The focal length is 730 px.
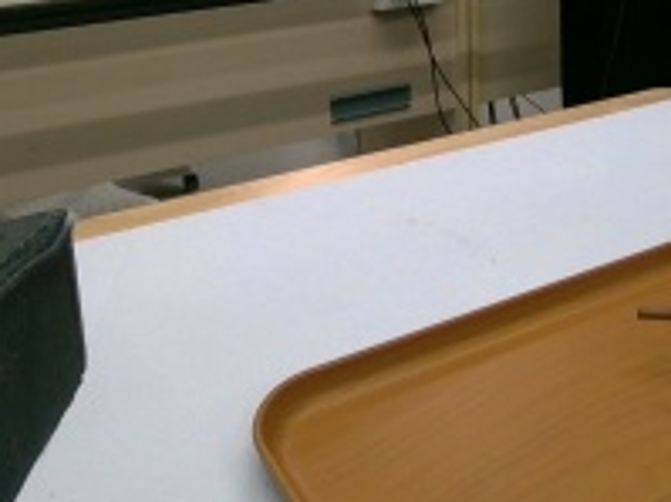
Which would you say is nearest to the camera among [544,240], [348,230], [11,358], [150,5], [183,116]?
[11,358]

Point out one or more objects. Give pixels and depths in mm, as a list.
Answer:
- pale wooden desk (230,75): 1485 mm

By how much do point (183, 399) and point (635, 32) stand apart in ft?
4.53

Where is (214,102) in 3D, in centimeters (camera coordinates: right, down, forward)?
(-25.1, -30.8, 149.4)

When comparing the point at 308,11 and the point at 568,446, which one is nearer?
the point at 568,446

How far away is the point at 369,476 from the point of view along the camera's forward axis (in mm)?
248

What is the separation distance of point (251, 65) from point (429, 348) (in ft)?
4.19

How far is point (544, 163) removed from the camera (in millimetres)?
523

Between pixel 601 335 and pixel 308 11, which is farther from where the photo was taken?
pixel 308 11

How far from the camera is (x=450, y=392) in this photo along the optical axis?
0.29m

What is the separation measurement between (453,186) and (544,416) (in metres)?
0.25

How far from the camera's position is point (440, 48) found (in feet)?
5.40

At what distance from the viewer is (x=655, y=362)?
11.50 inches

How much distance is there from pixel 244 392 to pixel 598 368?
0.464 feet

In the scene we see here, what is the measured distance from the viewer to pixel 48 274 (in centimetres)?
8.9

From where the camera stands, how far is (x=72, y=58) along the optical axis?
4.399 feet

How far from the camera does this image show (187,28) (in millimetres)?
1404

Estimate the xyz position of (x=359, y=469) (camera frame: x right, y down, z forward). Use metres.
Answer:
(0.008, 0.073, 0.252)
